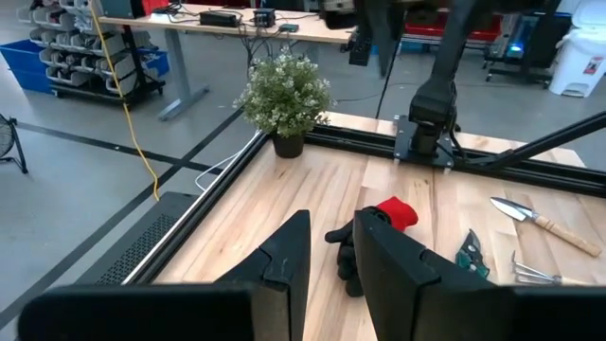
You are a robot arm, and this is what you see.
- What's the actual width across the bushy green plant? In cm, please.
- 15.5 cm
